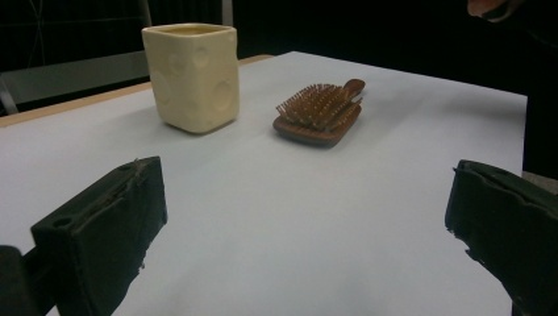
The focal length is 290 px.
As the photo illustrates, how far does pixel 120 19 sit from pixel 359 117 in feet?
5.71

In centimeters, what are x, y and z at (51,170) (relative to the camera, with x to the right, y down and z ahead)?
(-21.7, 1.2, 27.0)

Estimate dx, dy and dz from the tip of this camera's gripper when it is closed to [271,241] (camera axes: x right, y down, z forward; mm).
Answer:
(-15, 52, 92)

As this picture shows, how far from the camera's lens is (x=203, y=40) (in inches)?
11.22

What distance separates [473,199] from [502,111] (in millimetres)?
466

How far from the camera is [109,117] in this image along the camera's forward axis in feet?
1.22

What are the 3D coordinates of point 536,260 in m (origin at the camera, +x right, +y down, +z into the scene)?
(0.056, 0.022, 0.062)

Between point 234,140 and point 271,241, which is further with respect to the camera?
point 234,140

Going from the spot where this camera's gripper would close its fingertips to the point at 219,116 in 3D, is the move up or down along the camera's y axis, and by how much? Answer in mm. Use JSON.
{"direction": "up", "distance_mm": 57}

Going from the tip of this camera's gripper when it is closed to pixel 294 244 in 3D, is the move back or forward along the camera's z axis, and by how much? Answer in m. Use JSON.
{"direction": "forward", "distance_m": 0.091}

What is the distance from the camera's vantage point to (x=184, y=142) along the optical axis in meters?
0.32

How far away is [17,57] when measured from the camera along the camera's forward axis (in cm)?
138.1

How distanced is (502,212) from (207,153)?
270 mm

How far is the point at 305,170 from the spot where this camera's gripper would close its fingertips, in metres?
0.17

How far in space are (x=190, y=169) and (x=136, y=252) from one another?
213 mm

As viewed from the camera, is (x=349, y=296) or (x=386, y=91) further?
(x=386, y=91)

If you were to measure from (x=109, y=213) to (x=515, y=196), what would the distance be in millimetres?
93

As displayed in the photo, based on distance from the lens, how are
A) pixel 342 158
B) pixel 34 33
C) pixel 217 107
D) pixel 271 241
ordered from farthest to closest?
pixel 34 33
pixel 217 107
pixel 342 158
pixel 271 241

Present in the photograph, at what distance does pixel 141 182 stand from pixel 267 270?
0.432 feet

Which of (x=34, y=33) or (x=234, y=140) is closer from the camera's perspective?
(x=234, y=140)

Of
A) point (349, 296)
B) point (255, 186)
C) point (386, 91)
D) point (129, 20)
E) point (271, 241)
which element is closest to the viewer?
point (349, 296)

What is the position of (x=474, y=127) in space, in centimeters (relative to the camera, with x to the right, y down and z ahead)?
(26.3, -4.2, 38.2)

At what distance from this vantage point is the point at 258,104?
427mm

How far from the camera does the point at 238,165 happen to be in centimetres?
28.8

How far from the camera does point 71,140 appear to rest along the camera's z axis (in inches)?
12.64

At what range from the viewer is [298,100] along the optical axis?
0.35 metres

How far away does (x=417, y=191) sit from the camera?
26.0 cm
